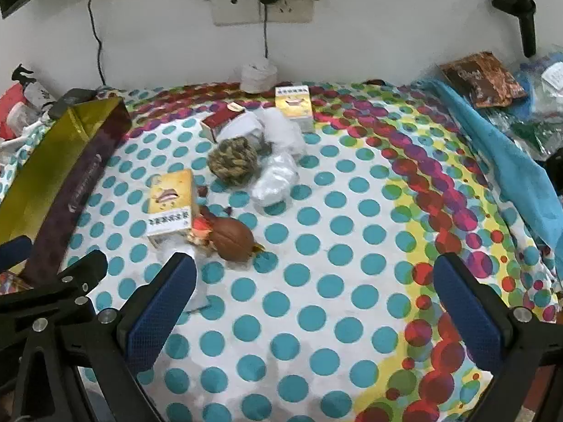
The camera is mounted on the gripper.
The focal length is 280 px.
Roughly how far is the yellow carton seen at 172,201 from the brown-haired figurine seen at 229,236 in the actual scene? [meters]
Approximately 0.087 meters
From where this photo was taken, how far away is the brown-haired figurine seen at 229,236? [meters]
Approximately 0.232 meters
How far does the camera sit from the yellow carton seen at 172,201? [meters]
Approximately 0.268 meters
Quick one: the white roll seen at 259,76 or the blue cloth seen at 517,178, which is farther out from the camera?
The white roll
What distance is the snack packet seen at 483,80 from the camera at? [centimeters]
Approximately 39.1 centimeters
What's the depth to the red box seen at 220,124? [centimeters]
Approximately 36.8 centimeters
